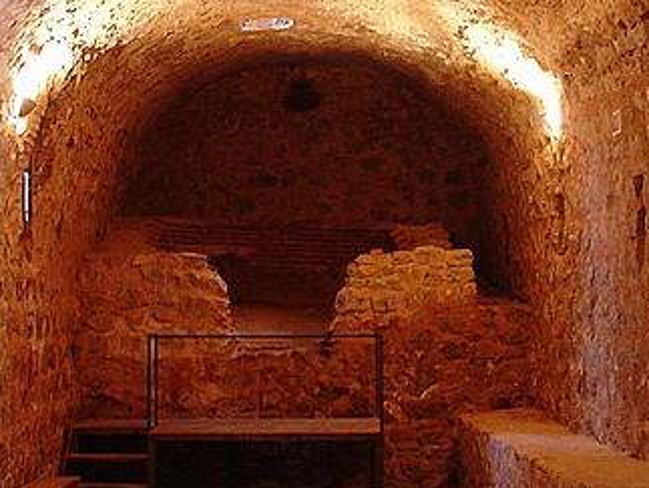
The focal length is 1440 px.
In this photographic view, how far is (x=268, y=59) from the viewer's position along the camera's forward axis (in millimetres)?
12581

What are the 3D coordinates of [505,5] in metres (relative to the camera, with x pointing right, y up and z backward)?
(1.05, 1.39, -8.36)

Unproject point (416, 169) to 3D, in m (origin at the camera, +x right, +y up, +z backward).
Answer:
(0.90, 0.72, -14.02)

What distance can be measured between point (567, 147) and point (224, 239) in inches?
194

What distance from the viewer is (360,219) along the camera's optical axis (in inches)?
557

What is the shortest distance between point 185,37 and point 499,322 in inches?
125

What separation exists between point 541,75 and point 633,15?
211cm

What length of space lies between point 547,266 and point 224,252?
3.98 meters

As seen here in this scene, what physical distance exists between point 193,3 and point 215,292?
2.64 metres

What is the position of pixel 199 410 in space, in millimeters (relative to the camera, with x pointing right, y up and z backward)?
(-911, -1219, -10601)

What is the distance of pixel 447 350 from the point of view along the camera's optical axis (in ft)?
35.5

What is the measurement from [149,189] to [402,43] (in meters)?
3.89

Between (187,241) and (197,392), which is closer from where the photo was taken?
(197,392)

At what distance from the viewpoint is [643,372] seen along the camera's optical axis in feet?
24.4

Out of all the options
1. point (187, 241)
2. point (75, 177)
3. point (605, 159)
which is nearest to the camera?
point (605, 159)

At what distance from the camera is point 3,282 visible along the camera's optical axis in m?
8.15

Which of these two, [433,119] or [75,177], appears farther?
[433,119]

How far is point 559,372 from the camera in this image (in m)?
9.64

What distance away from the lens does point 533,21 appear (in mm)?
8336

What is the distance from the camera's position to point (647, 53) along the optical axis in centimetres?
708

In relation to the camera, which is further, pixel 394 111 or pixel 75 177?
pixel 394 111

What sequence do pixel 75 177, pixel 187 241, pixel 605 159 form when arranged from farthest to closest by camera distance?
1. pixel 187 241
2. pixel 75 177
3. pixel 605 159

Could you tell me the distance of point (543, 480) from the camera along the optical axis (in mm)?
7485
